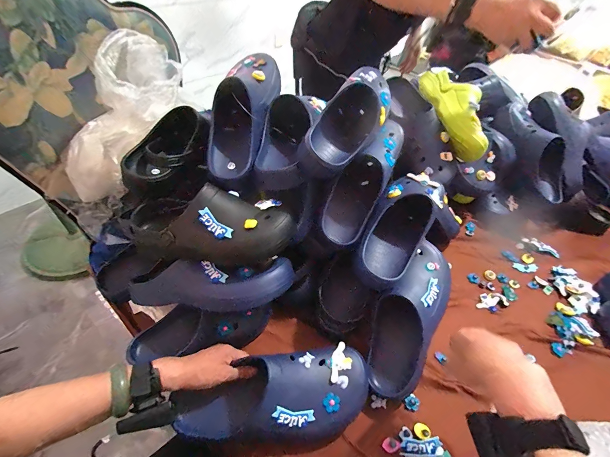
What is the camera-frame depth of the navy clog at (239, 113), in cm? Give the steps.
Edges: (263, 53), (216, 182)
True size across the view ~ 24.8 cm
Apparent size = sqrt((263 - 216)**2 + (182 - 53)**2) = 137 px
Focal length ~ 290 px
Depth = focal length * true size / apparent size = 290 * 24.8 / 137 = 52.5 cm
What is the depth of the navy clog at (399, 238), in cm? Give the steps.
Edges: (426, 180), (368, 286)
True size across the view ~ 21.7 cm
Apparent size = sqrt((426 - 368)**2 + (286 - 180)**2) = 121 px
Depth = focal length * true size / apparent size = 290 * 21.7 / 121 = 52.0 cm
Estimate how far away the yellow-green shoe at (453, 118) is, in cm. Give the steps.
Edges: (432, 68), (482, 157)
True size across the view ~ 23.7 cm
Apparent size = sqrt((482 - 432)**2 + (157 - 68)**2) = 102 px
Depth = focal length * true size / apparent size = 290 * 23.7 / 102 = 67.4 cm
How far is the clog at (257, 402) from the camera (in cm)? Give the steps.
Edges: (176, 413), (368, 389)
True size across the view ~ 29.8 cm
Apparent size = sqrt((368 - 176)**2 + (413 - 389)**2) = 193 px
Depth = focal length * true size / apparent size = 290 * 29.8 / 193 = 44.8 cm
